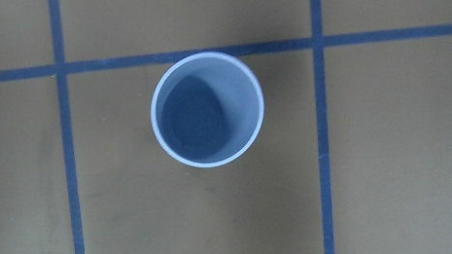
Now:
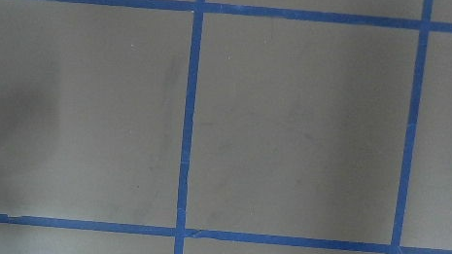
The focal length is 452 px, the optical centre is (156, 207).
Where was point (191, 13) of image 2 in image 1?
[53, 77]
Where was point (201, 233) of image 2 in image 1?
out of view
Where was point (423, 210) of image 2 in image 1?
[356, 248]
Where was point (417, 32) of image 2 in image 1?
[310, 52]
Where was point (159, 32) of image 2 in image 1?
[21, 105]
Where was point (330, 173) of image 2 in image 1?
[242, 225]
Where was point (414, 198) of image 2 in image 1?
[343, 235]
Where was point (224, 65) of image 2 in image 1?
[100, 128]
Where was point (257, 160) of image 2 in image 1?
[158, 225]
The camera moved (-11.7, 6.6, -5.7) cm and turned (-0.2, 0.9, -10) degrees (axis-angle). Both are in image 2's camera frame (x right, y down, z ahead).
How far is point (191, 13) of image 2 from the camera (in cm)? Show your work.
Match in image 1: (53, 77)
Lens distortion: small
Corrected for the turn = (53, 77) rotated by (0.2, -0.9, 10) degrees = (70, 58)
Parallax in x = 70 - 191 = -121 px
Pixels from centre = 70 - 156 = -86 px
Depth = (focal length * move right - pixels from centre * move ahead) / parallax = (452 * (-11.7) - (-86) * (-5.7)) / (-121) = (-5288.4 - 490.2) / (-121) = -5778.6 / (-121) = 47.8 cm
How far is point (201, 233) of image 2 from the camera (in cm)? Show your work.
Match in image 1: out of view, so can't triangulate
Estimated depth: about 49.9 cm
